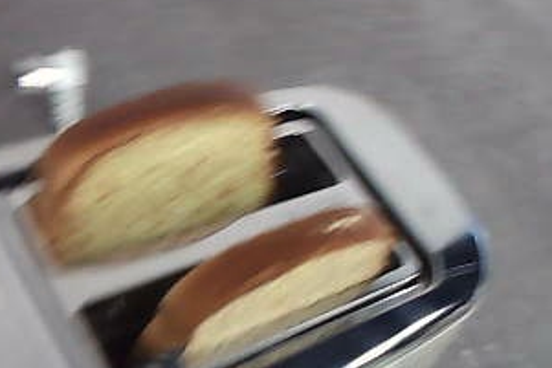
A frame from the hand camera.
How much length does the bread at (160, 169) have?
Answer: 4.0 inches
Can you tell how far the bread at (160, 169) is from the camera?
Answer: 13.1 inches
